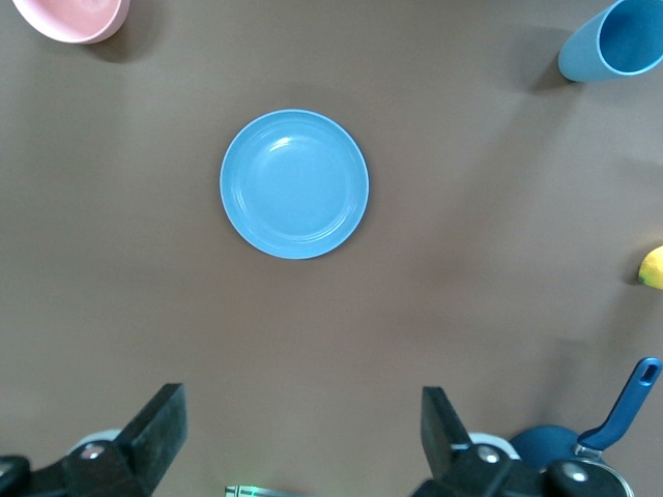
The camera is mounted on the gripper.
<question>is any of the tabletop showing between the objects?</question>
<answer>yes, most of it is bare</answer>
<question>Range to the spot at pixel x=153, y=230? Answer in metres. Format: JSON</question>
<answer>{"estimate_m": 0.577}</answer>
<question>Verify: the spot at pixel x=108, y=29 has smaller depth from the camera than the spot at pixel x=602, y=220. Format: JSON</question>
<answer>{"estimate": true}</answer>
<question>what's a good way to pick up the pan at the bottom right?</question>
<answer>grip it by its handle</answer>
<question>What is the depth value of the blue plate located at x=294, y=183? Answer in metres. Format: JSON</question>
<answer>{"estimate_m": 0.551}</answer>
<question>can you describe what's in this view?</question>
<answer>a plain grayish-brown surface has a blue plate sitting near the middle, with a pink dish at the top left and a blue cup at the top right. something yellow peeks in at the right edge, and a blue-handled pan is at the bottom right. the dark gripper fingers reach in from the bottom, with a thin greenish item between them at the edge.</answer>
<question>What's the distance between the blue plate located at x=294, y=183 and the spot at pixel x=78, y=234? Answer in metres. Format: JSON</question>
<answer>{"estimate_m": 0.329}</answer>
